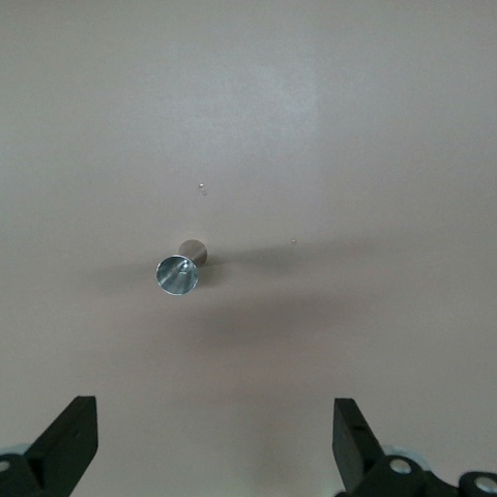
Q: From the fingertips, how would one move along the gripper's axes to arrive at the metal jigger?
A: 0.064 metres left, 0.011 metres up and 0.299 metres forward
